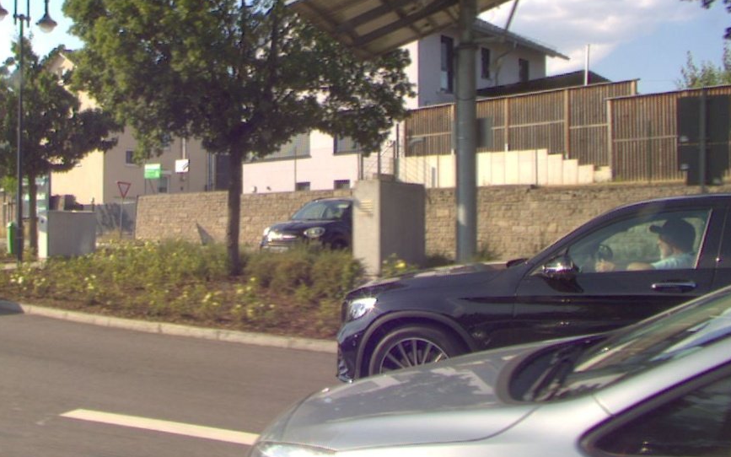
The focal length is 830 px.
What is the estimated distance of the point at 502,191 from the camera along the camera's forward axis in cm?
2685

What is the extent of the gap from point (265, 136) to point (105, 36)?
11.0 feet

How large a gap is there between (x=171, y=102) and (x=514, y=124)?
61.7 ft

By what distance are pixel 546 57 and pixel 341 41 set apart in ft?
105

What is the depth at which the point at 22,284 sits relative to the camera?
42.1ft

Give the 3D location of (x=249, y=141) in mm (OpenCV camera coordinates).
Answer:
(-2091, -1518, 14847)

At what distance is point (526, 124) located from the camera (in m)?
29.6

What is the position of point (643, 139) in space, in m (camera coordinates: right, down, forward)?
(8.00, -2.55, 26.58)

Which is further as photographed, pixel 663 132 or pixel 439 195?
pixel 439 195

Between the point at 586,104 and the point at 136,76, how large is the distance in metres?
19.0

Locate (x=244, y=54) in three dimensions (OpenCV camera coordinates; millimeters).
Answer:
(-2249, -3129, 15298)

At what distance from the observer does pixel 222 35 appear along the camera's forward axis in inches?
484

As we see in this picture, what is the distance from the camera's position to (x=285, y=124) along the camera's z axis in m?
14.5

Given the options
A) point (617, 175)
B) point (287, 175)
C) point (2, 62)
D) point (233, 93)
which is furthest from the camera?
point (287, 175)

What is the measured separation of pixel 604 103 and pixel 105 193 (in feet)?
98.8

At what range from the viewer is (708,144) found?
11708 mm

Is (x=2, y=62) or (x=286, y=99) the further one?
(x=2, y=62)

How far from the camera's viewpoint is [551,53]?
4147cm

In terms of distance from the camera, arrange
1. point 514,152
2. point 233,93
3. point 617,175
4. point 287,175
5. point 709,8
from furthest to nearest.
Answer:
point 287,175 > point 514,152 > point 617,175 > point 233,93 > point 709,8

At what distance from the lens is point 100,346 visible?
31.0 feet

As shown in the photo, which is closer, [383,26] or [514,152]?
[383,26]

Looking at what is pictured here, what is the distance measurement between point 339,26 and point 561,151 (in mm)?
18073

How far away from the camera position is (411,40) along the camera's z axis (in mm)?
14124
